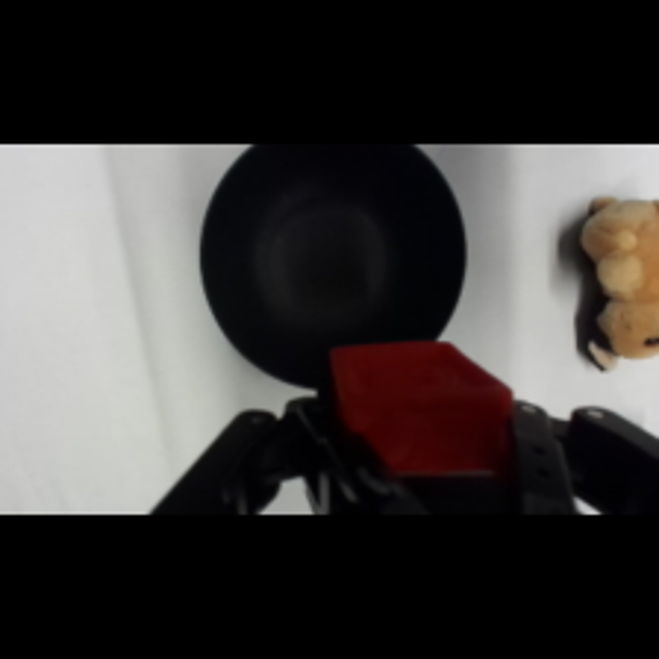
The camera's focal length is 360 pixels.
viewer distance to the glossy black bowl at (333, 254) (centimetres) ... 28
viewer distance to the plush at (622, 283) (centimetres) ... 25
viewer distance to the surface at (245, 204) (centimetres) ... 24
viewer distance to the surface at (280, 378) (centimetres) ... 24
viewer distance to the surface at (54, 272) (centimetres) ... 28
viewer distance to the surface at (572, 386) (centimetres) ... 32
